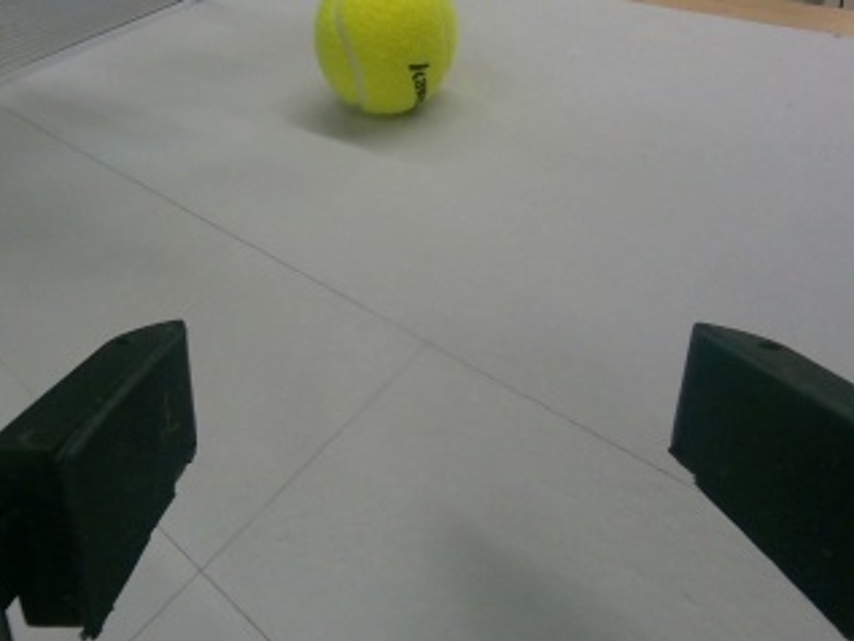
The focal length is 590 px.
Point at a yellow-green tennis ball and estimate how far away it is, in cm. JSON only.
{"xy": [386, 39], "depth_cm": 24.8}
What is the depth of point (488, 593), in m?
0.137
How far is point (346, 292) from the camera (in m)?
0.210
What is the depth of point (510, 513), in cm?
14.9
